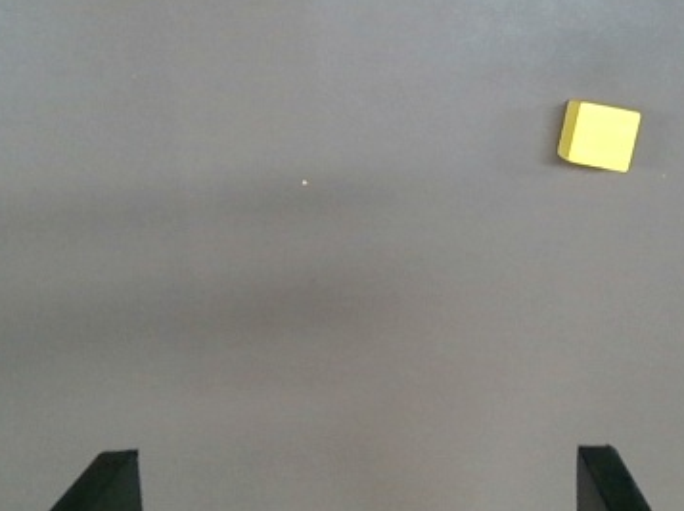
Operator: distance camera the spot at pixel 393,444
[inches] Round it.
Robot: It's 28 in away.
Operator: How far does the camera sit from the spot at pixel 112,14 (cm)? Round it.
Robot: 63 cm, roughly.
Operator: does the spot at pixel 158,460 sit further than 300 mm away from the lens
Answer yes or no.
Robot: Yes.
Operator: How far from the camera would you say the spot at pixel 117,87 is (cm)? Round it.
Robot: It's about 65 cm away.
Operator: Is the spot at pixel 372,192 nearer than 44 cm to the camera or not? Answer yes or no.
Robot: No.
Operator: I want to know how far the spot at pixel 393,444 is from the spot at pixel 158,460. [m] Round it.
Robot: About 0.22 m apart.
